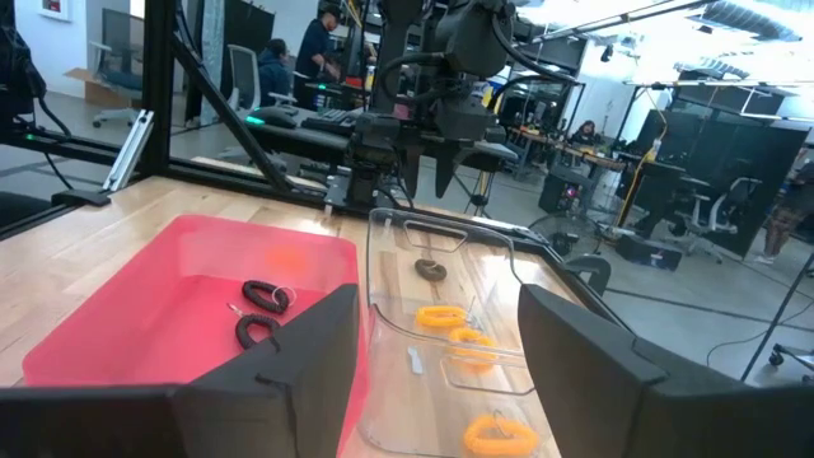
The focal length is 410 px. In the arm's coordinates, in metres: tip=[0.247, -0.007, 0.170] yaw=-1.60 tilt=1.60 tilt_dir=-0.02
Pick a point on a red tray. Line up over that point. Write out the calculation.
Red tray: pixel (148, 332)
Going straight down, the gripper lands: below the picture
Offset right in the picture ≈ -0.187 m
Offset up in the picture ≈ 0.200 m
Picture right, in the arm's axes = (cos(yaw), sin(yaw)) = (cos(-1.60), sin(-1.60)) = (-0.029, -1.000)
Picture up, in the arm's axes = (-sin(yaw), cos(yaw)) = (1.000, -0.029)
Move = offset right × picture right + offset up × picture up = -0.187 × (-0.029, -1.000) + 0.200 × (1.000, -0.029) = (0.205, 0.181) m
Target = tip + move = (0.247, -0.007) + (0.205, 0.181) = (0.452, 0.174) m
Distance to move = √(0.205² + 0.181²) = 0.273 m
Lined up before the move (within 0.02 m)? 0.273 ≥ 0.02, so no
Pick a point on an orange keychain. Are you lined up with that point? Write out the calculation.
Orange keychain: pixel (441, 316)
Going straight down, the gripper lands: below the picture
Offset right in the picture ≈ 0.076 m
Offset up in the picture ≈ 0.322 m
Picture right, in the arm's axes = (cos(yaw), sin(yaw)) = (cos(-1.60), sin(-1.60)) = (-0.029, -1.000)
Picture up, in the arm's axes = (-sin(yaw), cos(yaw)) = (1.000, -0.029)
Move = offset right × picture right + offset up × picture up = 0.076 × (-0.029, -1.000) + 0.322 × (1.000, -0.029) = (0.320, -0.085) m
Target = tip + move = (0.247, -0.007) + (0.320, -0.085) = (0.567, -0.092) m
Distance to move = √(0.320² + (-0.085)²) = 0.331 m
Lined up (within 0.02 m)? 0.331 ≥ 0.02, so no
